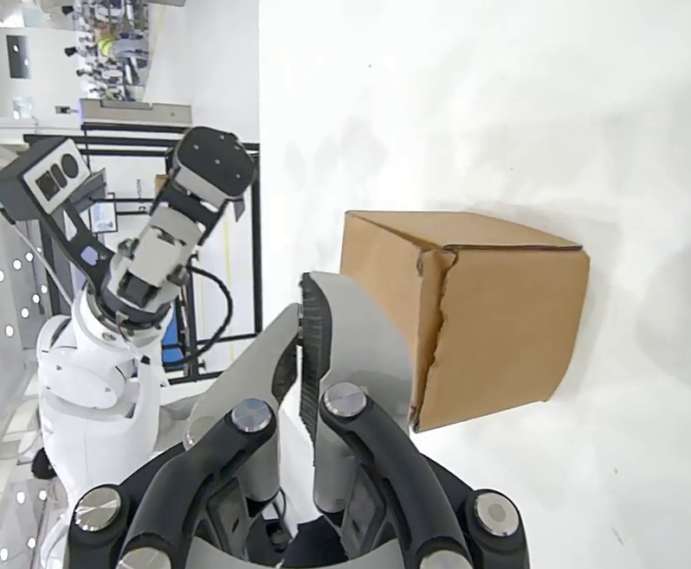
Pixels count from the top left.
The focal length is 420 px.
Q: The spot at [653, 316] to the spot at [405, 208], how far?
A. 8.6 cm B. 18.8 cm
A: B
Q: Please tell me the depth of the spot at [190, 60] as seen from the camera.
A. 189.4 cm B. 317.5 cm C. 532.1 cm
A: B
Q: Given the spot at [411, 60] and the spot at [653, 316], return the one closer to the camera.
A. the spot at [653, 316] B. the spot at [411, 60]
A: A
Q: Could you work out the distance between the spot at [266, 479] and the spot at [422, 28]?
A. 15.3 cm B. 7.7 cm C. 30.5 cm D. 60.6 cm
A: C
Q: Which is further into the scene, the spot at [405, 208] or the spot at [266, 479]?
A. the spot at [405, 208] B. the spot at [266, 479]
A: A
Q: Can you tell me which is farther away, the spot at [422, 28] or the spot at [145, 79]?
A. the spot at [145, 79] B. the spot at [422, 28]
A: A
